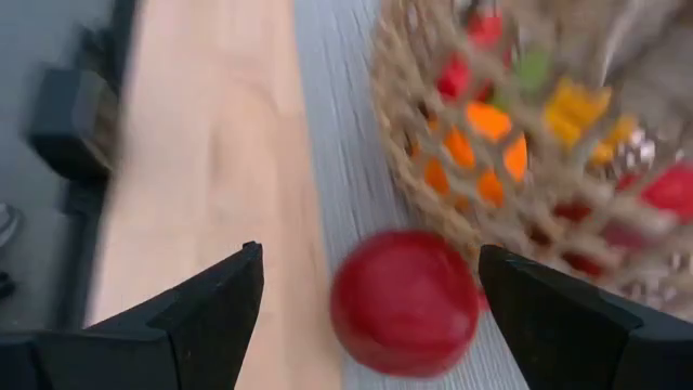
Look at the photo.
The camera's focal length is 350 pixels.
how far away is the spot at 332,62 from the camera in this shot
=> approx. 303mm
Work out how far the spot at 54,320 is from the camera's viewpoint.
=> approx. 176mm
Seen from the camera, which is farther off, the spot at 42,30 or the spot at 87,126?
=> the spot at 42,30
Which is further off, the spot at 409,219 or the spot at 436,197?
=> the spot at 409,219
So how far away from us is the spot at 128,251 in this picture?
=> approx. 198mm
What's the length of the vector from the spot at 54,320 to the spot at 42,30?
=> approx. 194mm
